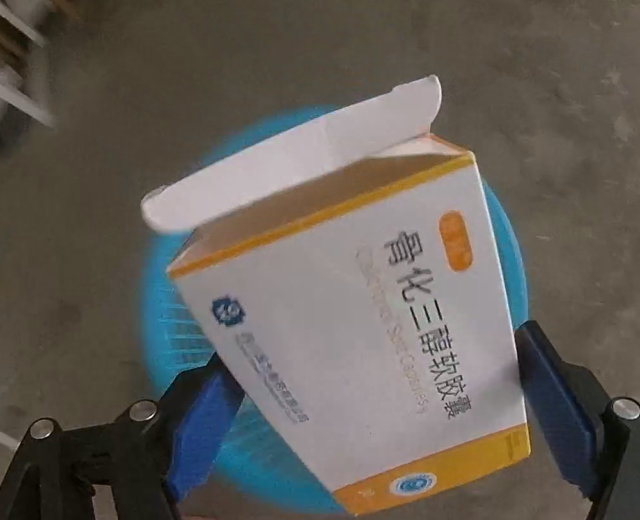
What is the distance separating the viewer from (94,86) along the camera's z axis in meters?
0.72

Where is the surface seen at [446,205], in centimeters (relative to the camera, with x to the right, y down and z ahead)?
(2.7, -1.2, 8.2)

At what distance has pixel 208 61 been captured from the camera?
1.903 feet

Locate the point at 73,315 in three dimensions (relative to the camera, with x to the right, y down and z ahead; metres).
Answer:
(-0.440, 0.105, 0.593)

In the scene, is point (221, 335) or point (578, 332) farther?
point (578, 332)

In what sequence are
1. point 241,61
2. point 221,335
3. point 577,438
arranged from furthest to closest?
point 241,61 > point 221,335 > point 577,438

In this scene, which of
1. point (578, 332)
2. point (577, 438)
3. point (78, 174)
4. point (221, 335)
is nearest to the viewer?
point (577, 438)

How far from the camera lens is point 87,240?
608 mm

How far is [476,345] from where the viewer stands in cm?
9.4

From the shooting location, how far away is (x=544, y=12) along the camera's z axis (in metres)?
0.39

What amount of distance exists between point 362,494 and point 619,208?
385 millimetres

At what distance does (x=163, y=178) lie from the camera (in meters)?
0.56

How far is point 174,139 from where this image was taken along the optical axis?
0.57m

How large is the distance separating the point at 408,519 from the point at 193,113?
61.6 centimetres

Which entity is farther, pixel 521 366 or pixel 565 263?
pixel 565 263

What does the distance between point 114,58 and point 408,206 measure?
91.5 centimetres

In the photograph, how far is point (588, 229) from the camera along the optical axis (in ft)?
1.09

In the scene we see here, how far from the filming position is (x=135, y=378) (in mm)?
511

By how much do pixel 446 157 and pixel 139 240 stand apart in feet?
1.84

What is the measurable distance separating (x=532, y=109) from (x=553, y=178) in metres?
0.09

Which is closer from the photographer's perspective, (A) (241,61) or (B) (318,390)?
(B) (318,390)

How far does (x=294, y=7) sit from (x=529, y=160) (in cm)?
44.3

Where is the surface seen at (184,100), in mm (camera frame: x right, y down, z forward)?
(-230, -253, 579)
